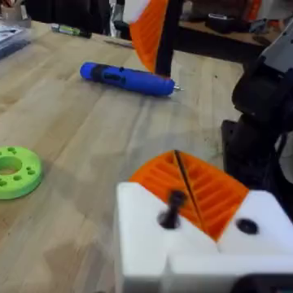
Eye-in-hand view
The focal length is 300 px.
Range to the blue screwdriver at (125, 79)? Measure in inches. About 24.5 in.
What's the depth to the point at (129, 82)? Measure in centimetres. About 62.4 cm.
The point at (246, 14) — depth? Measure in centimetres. About 205.5 cm.
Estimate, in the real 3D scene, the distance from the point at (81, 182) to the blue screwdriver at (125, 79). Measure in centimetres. About 30.0 cm.
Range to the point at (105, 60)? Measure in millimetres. About 767 mm.
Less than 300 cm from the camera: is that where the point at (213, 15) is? Yep.
